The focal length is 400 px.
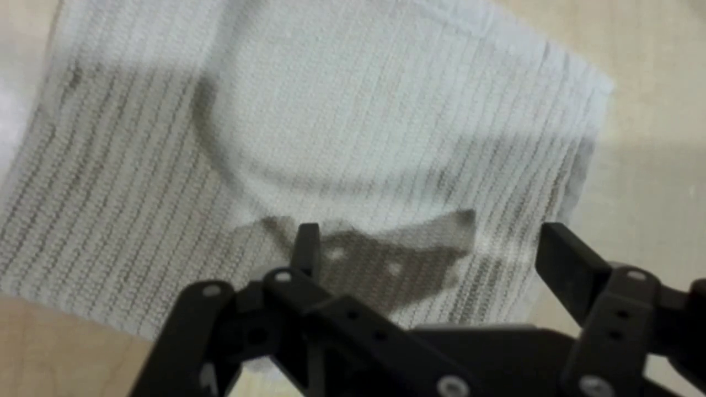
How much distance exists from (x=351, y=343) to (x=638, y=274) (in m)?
0.090

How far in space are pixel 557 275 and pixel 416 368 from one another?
0.096 m

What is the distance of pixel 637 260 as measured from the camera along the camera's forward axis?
0.738ft

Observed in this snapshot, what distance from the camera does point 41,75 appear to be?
15.9cm

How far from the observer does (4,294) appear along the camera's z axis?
16.4 cm

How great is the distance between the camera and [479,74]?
17.9cm

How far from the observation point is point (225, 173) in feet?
0.536

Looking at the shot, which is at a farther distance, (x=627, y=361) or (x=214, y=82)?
(x=214, y=82)

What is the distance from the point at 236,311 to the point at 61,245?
8.9 centimetres

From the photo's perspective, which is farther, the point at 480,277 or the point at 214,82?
the point at 480,277

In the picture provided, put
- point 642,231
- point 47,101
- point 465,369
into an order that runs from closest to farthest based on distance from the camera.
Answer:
point 465,369, point 47,101, point 642,231

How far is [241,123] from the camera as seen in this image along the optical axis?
16.2 cm

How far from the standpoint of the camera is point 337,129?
6.73 inches

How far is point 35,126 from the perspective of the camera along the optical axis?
14.8cm

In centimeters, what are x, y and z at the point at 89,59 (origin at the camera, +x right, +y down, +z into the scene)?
(-9.7, -5.1, 14.7)

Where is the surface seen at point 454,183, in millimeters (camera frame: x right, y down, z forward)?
(45, -7, 183)

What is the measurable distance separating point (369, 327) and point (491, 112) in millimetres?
129

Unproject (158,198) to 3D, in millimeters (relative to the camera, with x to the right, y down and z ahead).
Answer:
(-77, -1, 159)

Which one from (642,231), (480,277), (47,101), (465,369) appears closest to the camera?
(465,369)

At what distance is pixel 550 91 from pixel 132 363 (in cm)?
22.1

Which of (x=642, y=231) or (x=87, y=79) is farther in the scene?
(x=642, y=231)

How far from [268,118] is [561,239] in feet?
0.395

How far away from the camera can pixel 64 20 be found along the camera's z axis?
14.7 cm
